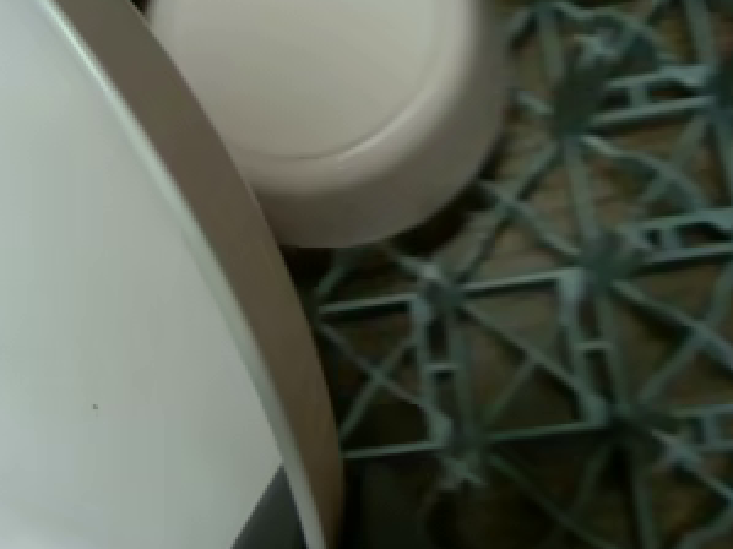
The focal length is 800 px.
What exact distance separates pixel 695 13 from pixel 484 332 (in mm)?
137

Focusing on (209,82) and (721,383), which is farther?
(721,383)

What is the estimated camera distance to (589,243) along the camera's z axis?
0.28m

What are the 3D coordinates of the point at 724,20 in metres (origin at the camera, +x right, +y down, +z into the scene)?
(0.128, -0.091, 0.284)

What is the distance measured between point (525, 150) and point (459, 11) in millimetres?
86

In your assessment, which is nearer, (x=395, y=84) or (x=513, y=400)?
(x=395, y=84)

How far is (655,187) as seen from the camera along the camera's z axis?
0.910 feet

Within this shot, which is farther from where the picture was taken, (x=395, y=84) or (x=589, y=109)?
(x=589, y=109)

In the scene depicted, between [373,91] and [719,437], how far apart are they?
164mm

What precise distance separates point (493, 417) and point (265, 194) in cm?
11.7

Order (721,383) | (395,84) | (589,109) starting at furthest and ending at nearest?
(721,383), (589,109), (395,84)

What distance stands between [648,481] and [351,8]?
183mm

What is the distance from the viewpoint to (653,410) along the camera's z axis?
0.27 meters

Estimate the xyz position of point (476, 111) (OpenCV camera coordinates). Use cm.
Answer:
(3.2, -4.8, 23.2)

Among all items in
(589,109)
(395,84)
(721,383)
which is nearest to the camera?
(395,84)

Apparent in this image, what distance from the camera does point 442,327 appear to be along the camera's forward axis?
28.9 cm

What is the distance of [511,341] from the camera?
0.28 meters

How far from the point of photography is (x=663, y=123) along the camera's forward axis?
285mm

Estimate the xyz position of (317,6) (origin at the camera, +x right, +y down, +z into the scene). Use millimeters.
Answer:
(-14, -76, 219)

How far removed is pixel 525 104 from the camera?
0.29 metres

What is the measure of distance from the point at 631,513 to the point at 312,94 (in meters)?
0.18

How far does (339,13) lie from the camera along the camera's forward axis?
0.714 feet

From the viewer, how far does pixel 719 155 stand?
27.9 cm
